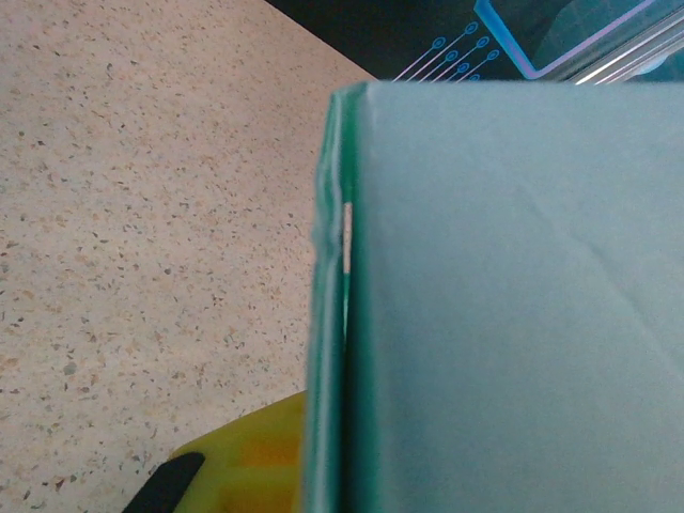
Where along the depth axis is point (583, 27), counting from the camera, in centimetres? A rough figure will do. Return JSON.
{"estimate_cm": 57}

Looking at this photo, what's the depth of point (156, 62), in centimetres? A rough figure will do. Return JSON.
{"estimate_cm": 26}

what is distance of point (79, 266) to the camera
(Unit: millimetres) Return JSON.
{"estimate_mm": 177}

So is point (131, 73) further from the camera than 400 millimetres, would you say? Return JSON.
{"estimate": false}

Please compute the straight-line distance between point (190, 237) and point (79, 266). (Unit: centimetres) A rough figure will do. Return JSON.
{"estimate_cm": 6}

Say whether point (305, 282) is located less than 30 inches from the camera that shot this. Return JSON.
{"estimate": true}

